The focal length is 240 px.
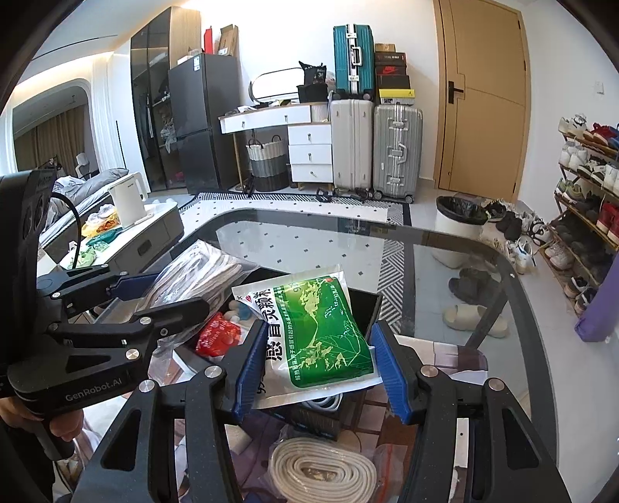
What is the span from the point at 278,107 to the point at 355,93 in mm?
590

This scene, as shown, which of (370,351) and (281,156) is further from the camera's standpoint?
(281,156)

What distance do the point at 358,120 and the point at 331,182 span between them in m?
0.543

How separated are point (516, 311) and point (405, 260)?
21.7cm

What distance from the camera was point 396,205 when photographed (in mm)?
1637

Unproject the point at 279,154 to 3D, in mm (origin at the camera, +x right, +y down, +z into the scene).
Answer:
(-352, -966, 1834)

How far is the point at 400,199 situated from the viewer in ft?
5.571

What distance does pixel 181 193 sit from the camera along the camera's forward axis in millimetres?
2220

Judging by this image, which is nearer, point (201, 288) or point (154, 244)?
point (201, 288)

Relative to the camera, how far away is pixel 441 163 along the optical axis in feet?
5.920

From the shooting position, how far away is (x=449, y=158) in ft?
5.732

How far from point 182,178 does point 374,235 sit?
8.505 ft

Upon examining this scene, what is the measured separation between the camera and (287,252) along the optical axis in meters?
0.430

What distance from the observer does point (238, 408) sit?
0.063m

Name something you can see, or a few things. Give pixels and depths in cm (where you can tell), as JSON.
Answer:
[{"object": "red packet", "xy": [218, 337]}, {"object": "coiled white strap", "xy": [321, 471], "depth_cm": 13.4}, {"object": "black box", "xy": [363, 305], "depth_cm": 21.7}]

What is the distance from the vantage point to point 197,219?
5.392ft

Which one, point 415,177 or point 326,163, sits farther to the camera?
point 326,163

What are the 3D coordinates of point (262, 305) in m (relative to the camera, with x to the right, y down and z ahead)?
(-0.033, 0.020, 0.128)
